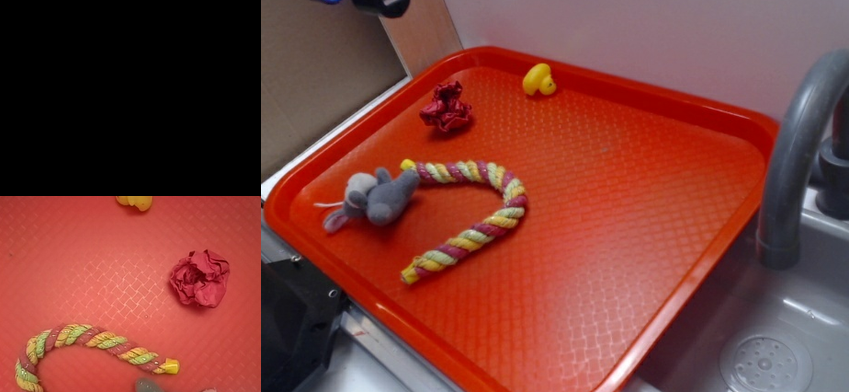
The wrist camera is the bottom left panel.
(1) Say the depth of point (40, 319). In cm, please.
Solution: I'd say 21.2cm.
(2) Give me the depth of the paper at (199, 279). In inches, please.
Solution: I'd estimate 8.3in.
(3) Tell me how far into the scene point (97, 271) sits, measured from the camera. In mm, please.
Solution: 221mm or so.
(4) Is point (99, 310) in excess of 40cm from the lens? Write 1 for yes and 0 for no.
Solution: 0
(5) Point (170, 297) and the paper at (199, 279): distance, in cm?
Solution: Approximately 2.8cm.
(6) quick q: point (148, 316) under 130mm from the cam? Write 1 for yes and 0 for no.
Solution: 0
